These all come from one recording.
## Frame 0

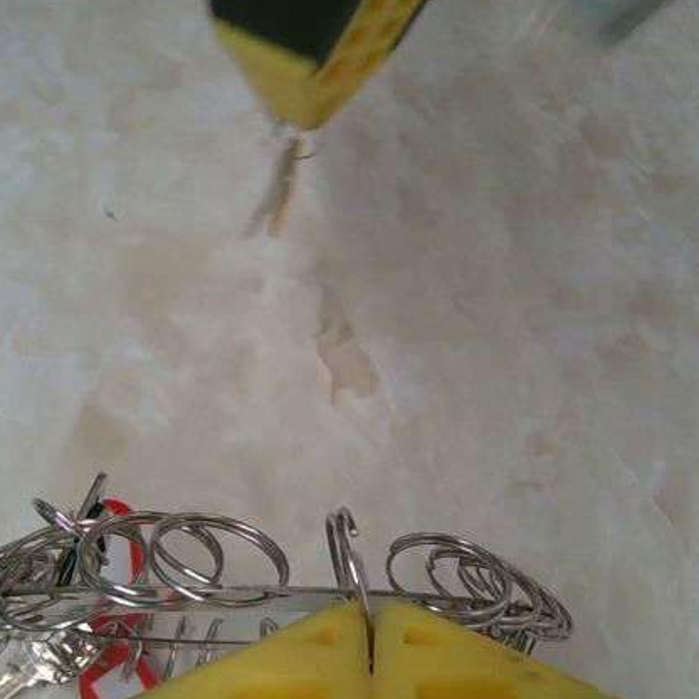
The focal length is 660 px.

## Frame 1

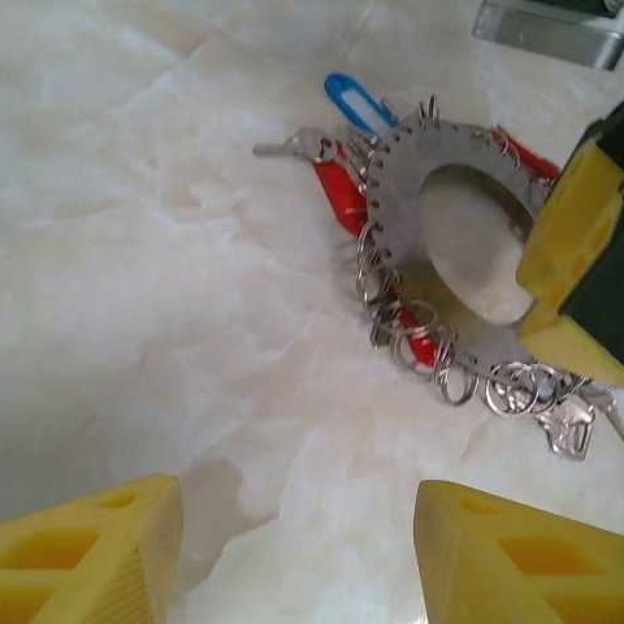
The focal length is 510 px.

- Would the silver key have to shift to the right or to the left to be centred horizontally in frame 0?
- Right.
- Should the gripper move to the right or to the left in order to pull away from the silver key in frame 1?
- Left.
